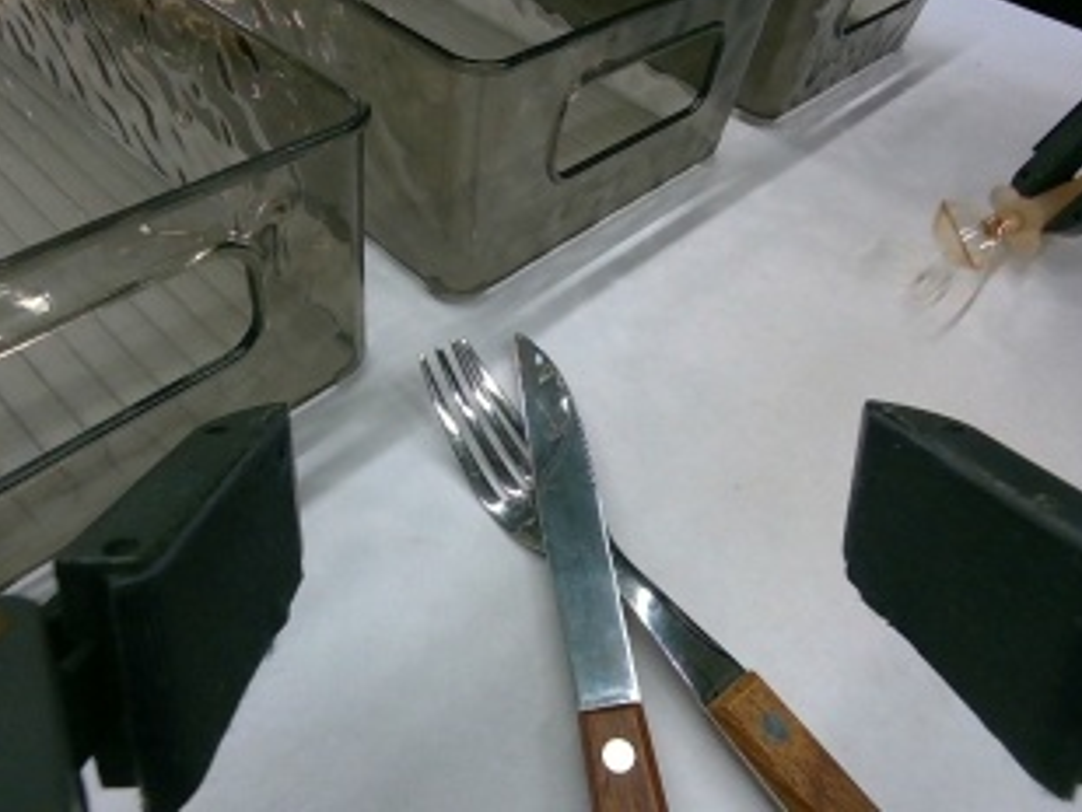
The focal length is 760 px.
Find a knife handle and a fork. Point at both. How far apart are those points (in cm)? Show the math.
Knife handle: at (604, 747), depth ≈ 14.4 cm
Fork: at (800, 775), depth ≈ 14.3 cm
Offset in the image plane ≈ 3.7 cm
Depth offset = 14.4 - 14.3 = 0.1 cm
Total distance = sqrt(offset in the image plane^2 + depth offset^2) = sqrt(3.7^2 + 0.1^2) = 3.7 cm
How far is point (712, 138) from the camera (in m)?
0.292
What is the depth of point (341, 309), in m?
0.188
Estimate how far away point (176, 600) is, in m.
0.066
